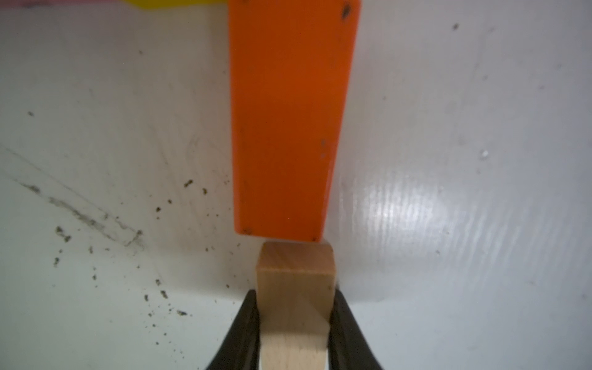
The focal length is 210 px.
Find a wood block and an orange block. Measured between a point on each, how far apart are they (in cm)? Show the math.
Wood block: pixel (294, 266), depth ≈ 7.1 cm
Orange block: pixel (293, 40), depth ≈ 4.6 cm
Offset in the image plane ≈ 5.7 cm
Depth offset = 7.1 - 4.6 = 2.5 cm
Distance = sqrt(offset in the image plane^2 + depth offset^2) = sqrt(5.7^2 + 2.5^2) = 6.2 cm
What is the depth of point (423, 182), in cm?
7.2
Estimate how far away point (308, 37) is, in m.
0.05
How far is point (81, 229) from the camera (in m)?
0.09
